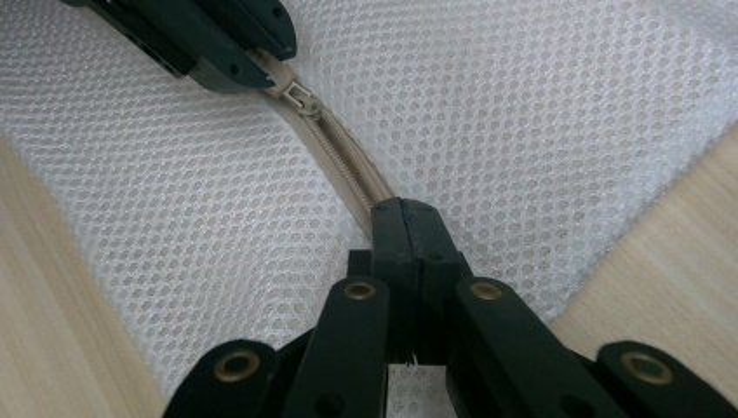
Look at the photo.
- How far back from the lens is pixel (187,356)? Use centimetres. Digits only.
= 11
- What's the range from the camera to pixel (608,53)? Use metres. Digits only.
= 0.12
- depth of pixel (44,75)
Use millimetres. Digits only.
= 147
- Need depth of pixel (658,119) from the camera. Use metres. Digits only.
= 0.11
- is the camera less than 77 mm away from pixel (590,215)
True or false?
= false
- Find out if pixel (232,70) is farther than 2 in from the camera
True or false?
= true
